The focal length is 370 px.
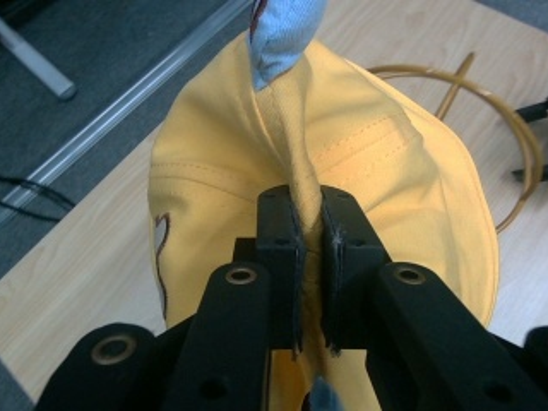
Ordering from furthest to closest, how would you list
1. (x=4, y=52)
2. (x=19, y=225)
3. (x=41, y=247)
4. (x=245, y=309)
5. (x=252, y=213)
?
1. (x=4, y=52)
2. (x=19, y=225)
3. (x=41, y=247)
4. (x=252, y=213)
5. (x=245, y=309)

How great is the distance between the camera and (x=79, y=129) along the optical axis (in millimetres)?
1285

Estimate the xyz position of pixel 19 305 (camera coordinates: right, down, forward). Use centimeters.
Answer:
(-31.7, 12.5, 45.6)

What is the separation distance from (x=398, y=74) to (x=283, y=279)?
528 mm

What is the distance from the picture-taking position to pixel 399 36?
21.99 inches

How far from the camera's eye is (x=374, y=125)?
12.2 centimetres

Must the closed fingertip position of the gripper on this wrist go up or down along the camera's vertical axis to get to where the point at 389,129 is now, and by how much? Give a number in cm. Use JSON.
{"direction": "up", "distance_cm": 3.3}

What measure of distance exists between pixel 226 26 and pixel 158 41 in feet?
0.875

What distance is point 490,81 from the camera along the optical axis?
0.518 m

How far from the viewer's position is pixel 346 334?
0.262 feet

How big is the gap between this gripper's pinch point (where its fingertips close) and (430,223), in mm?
43

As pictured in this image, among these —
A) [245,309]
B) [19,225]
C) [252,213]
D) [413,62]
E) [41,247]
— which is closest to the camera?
[245,309]

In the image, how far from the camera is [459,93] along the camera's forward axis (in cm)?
51.5

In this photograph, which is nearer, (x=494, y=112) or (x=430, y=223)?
(x=430, y=223)

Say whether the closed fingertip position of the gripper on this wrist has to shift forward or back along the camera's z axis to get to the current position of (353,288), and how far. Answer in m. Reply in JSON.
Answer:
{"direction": "back", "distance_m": 0.037}

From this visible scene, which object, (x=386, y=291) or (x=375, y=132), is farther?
(x=375, y=132)

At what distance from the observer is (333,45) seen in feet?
1.843

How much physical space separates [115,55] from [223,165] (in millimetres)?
1514

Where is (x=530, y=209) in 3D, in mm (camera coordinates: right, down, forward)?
(308, 5, 448)

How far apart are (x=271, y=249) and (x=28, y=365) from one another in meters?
0.490

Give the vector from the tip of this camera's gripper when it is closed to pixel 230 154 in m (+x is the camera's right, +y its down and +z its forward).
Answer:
(-0.021, -0.023, 0.000)

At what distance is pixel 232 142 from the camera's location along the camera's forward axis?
11.2 centimetres

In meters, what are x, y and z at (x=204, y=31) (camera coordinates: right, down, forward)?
(-0.264, -0.661, 1.406)

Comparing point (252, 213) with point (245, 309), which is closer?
point (245, 309)

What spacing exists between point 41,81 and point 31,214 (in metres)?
0.526

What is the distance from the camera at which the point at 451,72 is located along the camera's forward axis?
52.7 cm
